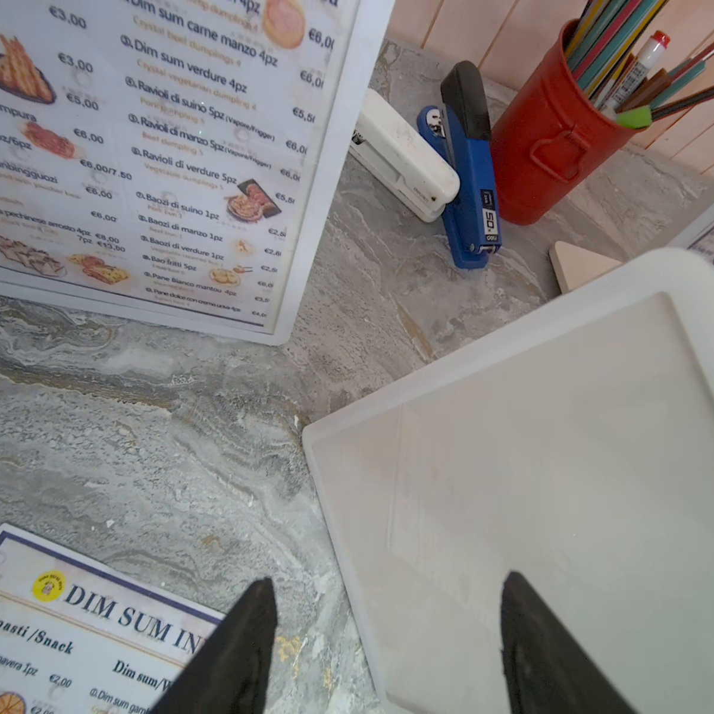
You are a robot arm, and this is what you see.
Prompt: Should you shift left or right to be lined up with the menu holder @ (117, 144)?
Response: left

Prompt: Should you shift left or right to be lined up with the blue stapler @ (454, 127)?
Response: right

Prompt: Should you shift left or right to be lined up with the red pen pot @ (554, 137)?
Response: right

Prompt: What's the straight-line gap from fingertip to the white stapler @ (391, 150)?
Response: 29.5cm

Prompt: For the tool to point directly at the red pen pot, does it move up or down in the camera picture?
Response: up

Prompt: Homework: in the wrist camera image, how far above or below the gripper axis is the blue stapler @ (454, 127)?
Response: up: 10.3cm

